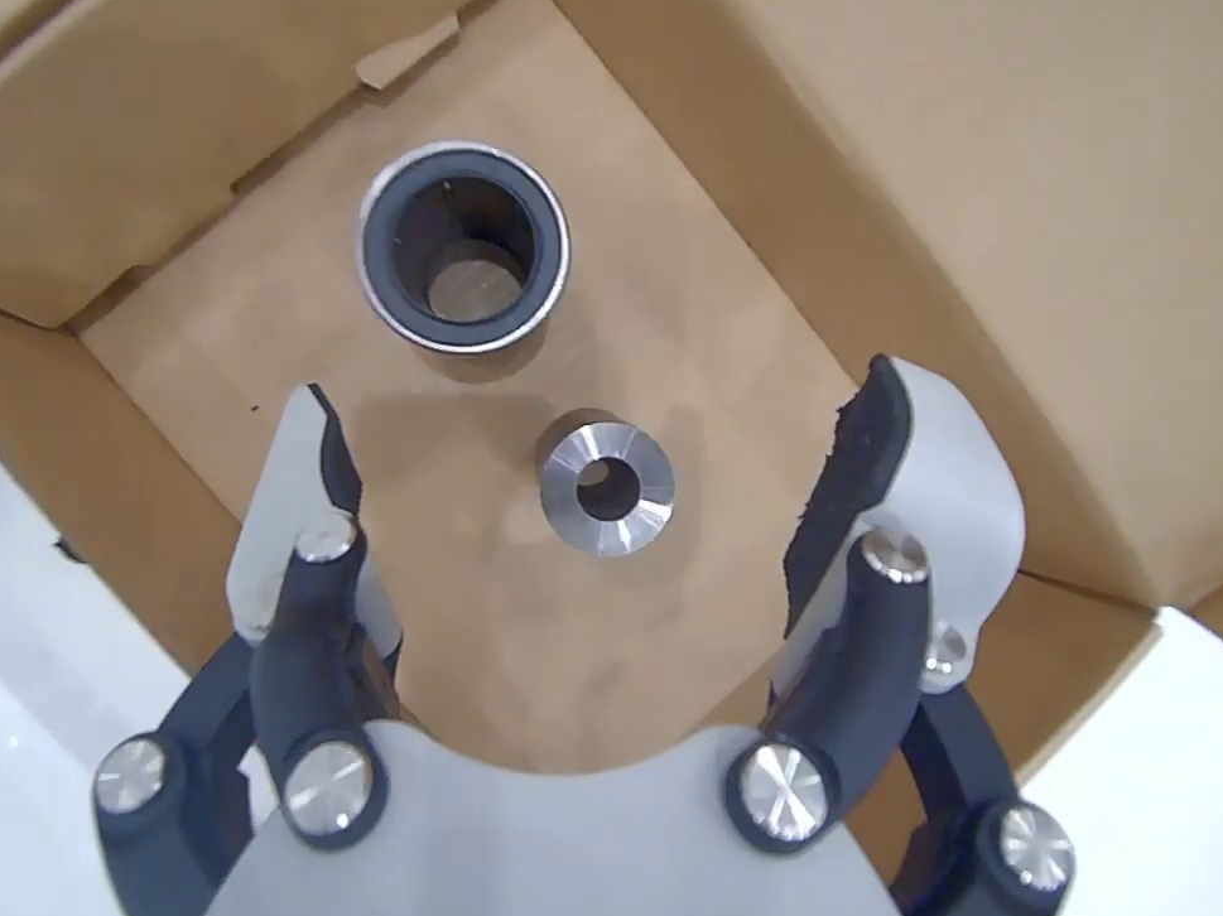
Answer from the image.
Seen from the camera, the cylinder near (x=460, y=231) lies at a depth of 176mm.
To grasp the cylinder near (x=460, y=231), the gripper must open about 49mm.
